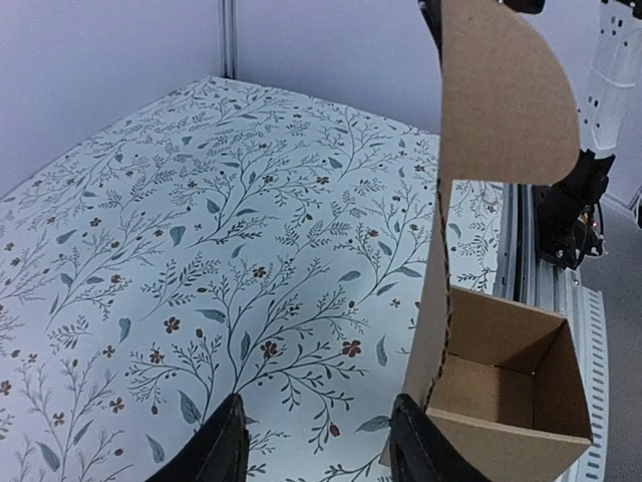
The flowered table cloth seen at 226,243 left of the gripper?

Yes.

Determine how far the end effector tips are from the box seen at 509,401.

The box seen at 509,401 is 19.2 centimeters away.

How far does the hand have to reach forward to get level with the flowered table cloth?

Looks like 27.5 centimeters.

